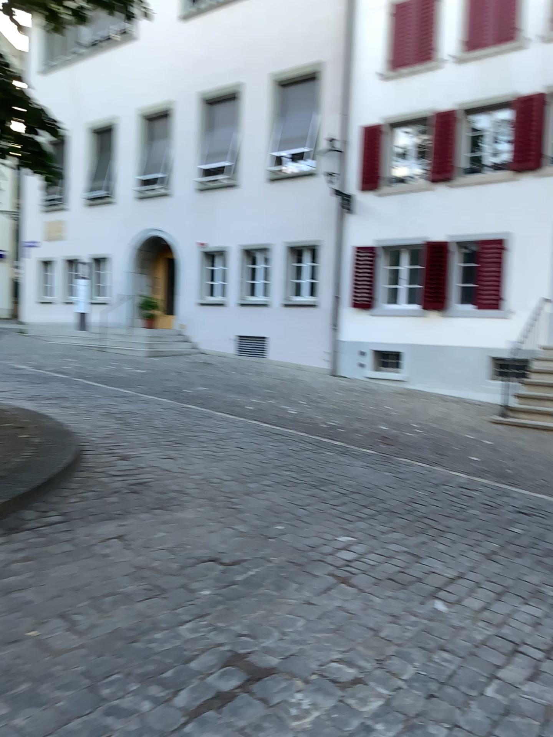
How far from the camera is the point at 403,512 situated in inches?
190

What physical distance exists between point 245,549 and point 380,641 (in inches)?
44.4

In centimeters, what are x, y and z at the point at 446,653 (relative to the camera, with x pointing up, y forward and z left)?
(-126, 265, -74)

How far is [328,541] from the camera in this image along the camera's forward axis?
3.95 m

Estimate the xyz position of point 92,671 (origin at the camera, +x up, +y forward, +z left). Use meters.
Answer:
(-1.12, 2.23, 0.66)

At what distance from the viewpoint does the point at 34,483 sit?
13.5 feet

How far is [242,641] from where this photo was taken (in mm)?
2562

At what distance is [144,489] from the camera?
14.7 feet

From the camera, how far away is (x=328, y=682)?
233 centimetres

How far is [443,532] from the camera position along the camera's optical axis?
14.5ft

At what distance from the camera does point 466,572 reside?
3666 millimetres

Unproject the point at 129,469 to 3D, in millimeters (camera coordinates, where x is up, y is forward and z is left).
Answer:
(-872, 4930, 1168)

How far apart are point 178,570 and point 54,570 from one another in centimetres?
61

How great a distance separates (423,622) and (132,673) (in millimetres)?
1410

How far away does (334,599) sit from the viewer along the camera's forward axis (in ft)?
10.1
